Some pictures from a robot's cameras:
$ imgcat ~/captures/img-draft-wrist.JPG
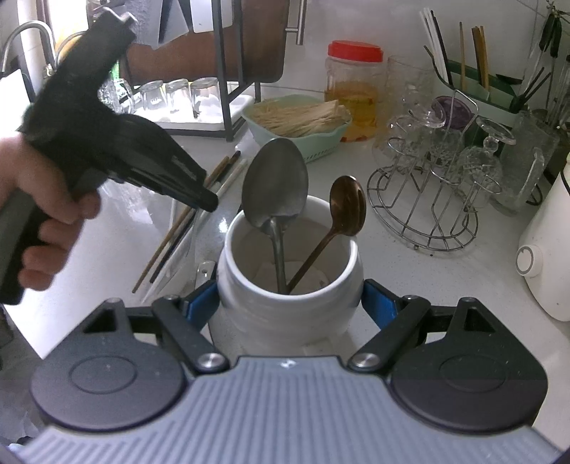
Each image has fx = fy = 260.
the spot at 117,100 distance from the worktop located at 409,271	54.2 cm
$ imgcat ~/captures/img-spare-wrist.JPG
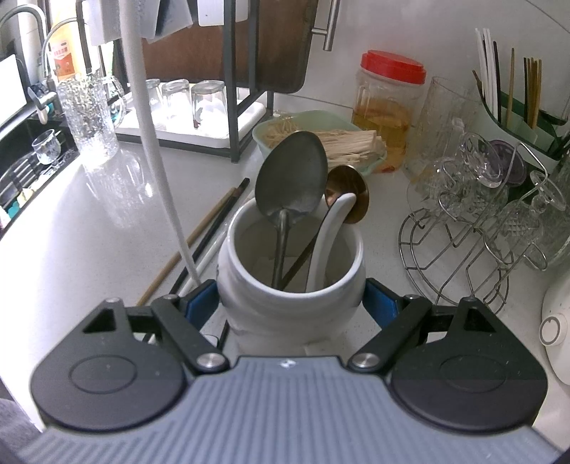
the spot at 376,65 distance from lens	28.1 cm
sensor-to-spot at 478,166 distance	20.0 cm
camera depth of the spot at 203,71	36.0 cm
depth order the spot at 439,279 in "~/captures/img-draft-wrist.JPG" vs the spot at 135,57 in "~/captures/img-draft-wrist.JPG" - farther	The spot at 135,57 in "~/captures/img-draft-wrist.JPG"
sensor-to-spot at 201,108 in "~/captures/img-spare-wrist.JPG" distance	37.6 cm
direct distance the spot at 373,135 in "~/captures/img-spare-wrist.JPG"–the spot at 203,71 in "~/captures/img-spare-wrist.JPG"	29.1 cm
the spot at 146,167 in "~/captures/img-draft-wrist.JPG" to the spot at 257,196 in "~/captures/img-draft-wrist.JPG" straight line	7.4 cm
